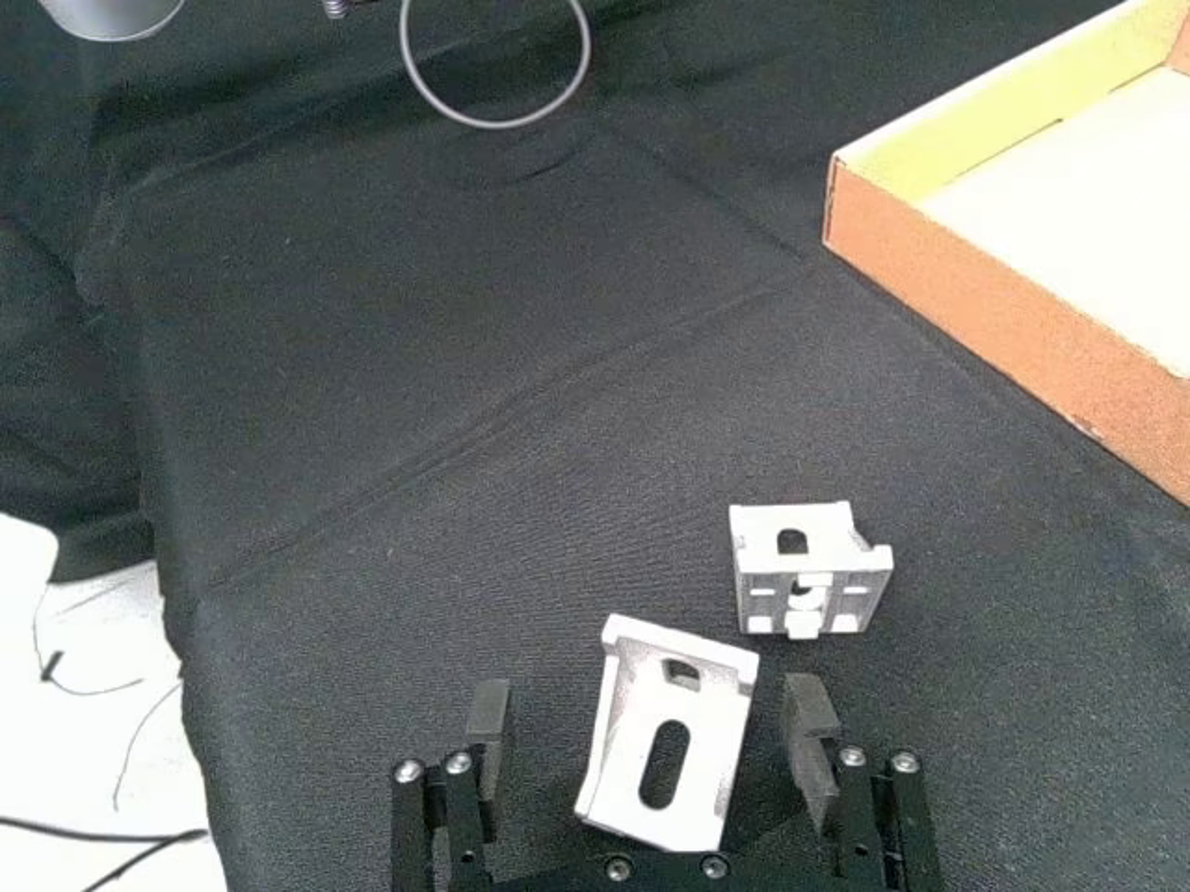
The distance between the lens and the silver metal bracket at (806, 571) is seventeen centimetres.
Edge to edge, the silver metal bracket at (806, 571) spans four centimetres.
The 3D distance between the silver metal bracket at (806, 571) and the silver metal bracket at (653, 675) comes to five centimetres.
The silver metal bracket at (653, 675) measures three centimetres across.
